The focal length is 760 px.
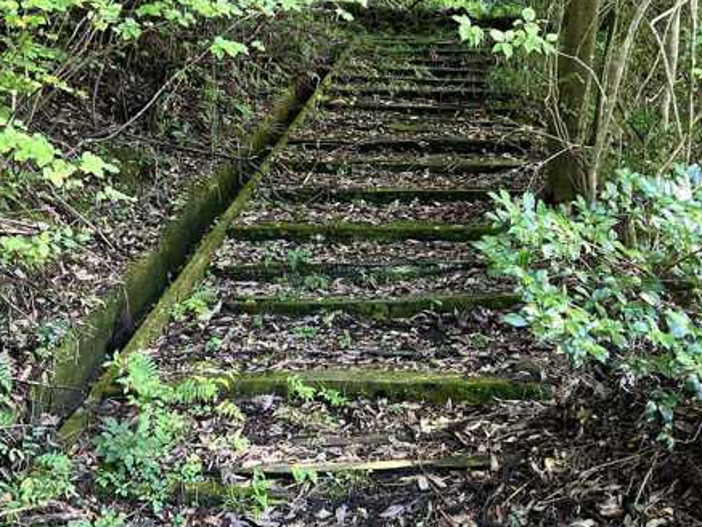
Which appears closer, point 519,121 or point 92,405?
point 92,405

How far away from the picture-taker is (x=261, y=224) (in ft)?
17.4

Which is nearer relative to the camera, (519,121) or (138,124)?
(138,124)

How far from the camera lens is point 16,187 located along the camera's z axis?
11.7ft

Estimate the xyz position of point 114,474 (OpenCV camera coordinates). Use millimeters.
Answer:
(-912, 814, 3065)

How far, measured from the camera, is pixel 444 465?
3.08 meters

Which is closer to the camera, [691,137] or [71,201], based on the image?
[691,137]

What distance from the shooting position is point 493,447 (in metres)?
3.10

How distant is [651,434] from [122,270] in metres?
2.92

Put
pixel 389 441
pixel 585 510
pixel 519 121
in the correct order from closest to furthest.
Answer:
1. pixel 585 510
2. pixel 389 441
3. pixel 519 121

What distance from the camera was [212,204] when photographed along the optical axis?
5670mm

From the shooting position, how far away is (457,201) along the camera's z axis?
569 centimetres

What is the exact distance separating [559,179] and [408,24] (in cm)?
761

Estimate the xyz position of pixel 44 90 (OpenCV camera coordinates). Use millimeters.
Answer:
(-1653, -938, 4161)

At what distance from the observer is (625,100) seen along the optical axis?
4.73m

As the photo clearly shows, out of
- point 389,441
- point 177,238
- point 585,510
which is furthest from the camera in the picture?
point 177,238

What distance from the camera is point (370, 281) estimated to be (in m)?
4.69

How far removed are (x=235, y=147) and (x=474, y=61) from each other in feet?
12.7

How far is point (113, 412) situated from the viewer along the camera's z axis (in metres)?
3.50

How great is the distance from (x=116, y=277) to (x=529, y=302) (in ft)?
8.48

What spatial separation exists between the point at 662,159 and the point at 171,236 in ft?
9.87

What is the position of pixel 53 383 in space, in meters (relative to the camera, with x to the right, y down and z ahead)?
(-1.32, 0.53, 3.50)

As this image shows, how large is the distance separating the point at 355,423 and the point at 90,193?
2298mm
